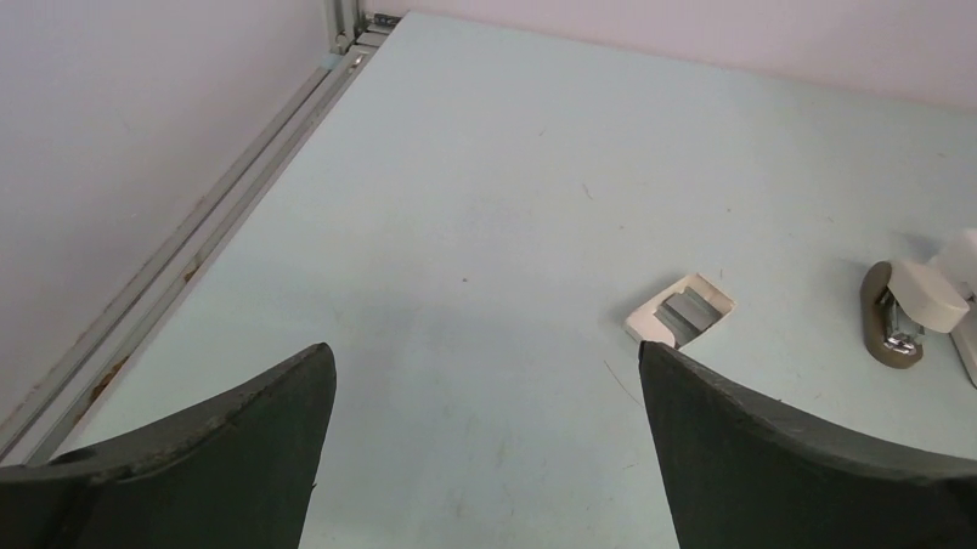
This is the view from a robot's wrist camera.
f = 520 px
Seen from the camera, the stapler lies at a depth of 27cm.
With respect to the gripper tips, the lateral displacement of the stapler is 24cm right.
